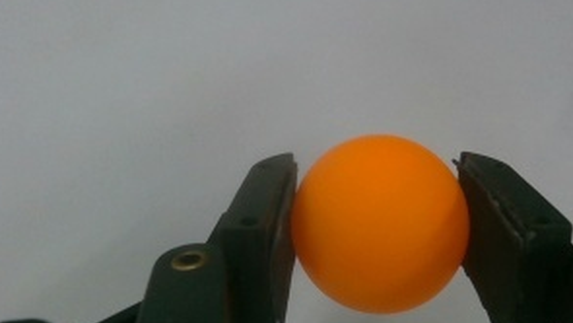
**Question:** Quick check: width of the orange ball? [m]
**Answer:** 0.035 meters

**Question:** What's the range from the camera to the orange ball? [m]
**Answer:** 0.074 meters

